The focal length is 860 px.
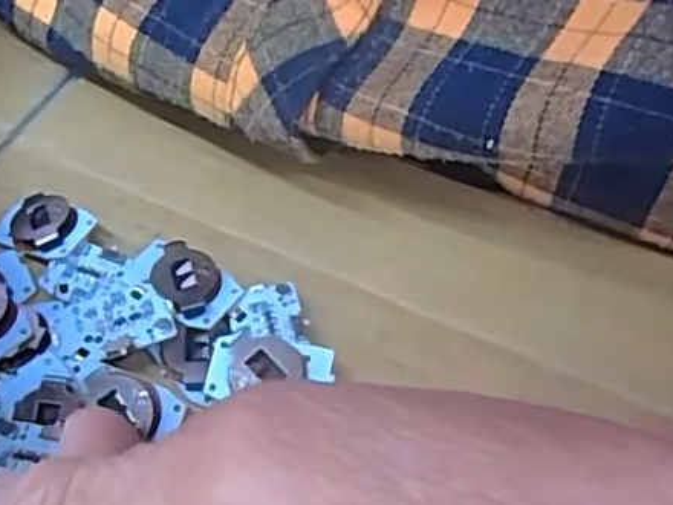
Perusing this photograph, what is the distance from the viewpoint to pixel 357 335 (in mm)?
216

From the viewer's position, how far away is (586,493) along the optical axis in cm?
9.7

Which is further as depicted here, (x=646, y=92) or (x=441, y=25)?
(x=441, y=25)

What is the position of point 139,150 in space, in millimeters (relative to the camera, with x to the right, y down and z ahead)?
(-59, -31, 256)

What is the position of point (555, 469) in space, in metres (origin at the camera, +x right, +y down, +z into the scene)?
(0.025, 0.025, 0.099)

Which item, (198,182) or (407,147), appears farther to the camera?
(198,182)

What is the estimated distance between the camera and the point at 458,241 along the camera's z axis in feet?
0.763

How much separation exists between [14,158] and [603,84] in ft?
0.564

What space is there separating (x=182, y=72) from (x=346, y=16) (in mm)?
47

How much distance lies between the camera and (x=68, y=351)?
20.5 cm

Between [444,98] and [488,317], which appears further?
[488,317]

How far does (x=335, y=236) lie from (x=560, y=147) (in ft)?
0.235

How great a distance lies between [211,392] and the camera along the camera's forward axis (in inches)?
7.98

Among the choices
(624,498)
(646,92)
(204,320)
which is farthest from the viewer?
(204,320)

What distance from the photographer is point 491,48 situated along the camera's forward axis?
0.646 ft

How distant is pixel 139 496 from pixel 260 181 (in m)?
0.152

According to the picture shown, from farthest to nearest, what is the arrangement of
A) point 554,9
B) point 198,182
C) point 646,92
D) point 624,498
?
point 198,182
point 554,9
point 646,92
point 624,498

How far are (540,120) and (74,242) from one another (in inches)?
4.92

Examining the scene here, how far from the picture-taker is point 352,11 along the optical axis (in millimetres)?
214

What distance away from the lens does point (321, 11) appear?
21.5 centimetres

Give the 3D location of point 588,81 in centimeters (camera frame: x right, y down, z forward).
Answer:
(5.1, -3.5, 17.6)

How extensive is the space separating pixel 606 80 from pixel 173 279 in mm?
113

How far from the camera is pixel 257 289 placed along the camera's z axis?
219 millimetres
